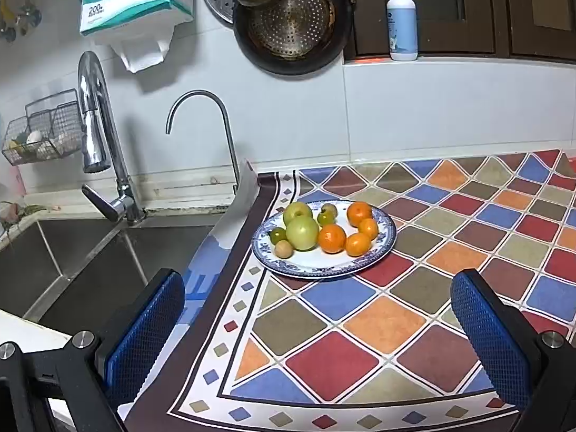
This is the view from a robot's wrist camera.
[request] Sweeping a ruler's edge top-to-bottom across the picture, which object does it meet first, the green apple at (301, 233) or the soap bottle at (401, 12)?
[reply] The soap bottle.
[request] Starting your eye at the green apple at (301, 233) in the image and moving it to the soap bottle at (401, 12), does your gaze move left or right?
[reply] Right.
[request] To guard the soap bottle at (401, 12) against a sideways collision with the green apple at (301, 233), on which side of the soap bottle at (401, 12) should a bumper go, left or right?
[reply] Left.
